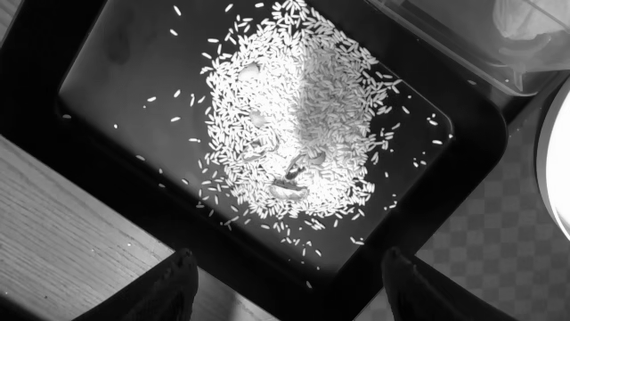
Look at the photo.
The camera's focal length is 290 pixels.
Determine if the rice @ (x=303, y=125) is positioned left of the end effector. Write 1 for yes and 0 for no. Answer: 0
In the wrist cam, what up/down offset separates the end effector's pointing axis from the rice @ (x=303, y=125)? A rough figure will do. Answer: up 6 mm
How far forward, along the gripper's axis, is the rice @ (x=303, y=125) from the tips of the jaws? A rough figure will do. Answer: approximately 121 mm
